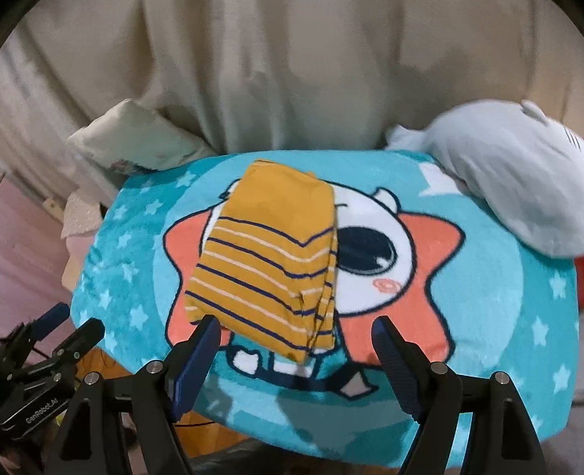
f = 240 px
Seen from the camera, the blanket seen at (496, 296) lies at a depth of 24.1 cm.
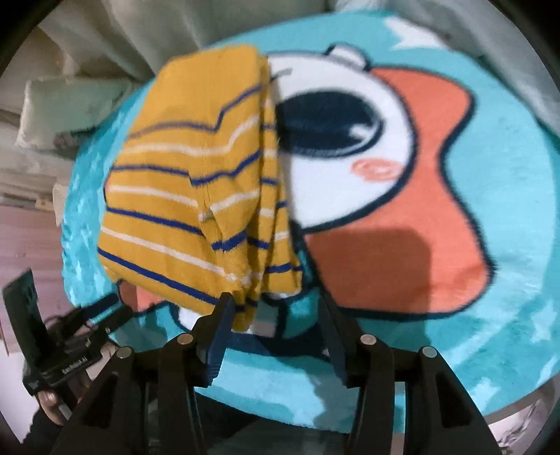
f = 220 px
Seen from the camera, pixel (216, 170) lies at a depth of 12.9 cm.
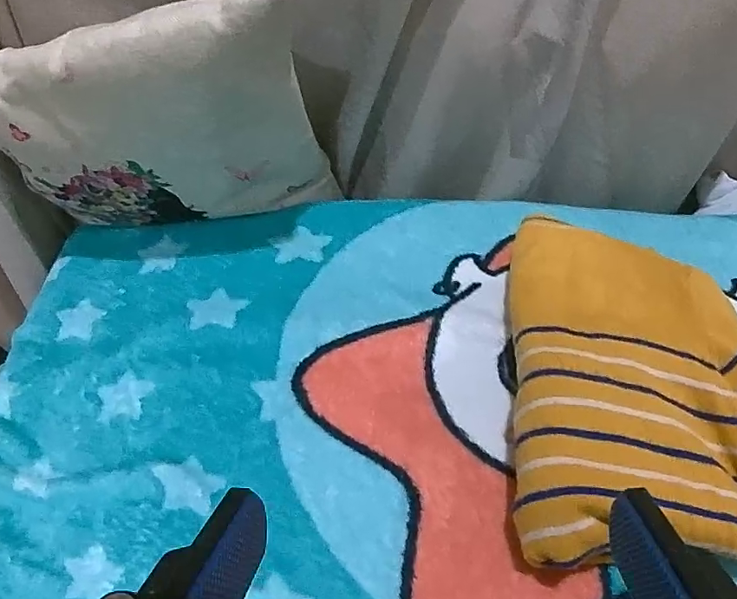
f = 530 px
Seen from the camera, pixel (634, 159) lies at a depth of 51.1 cm.
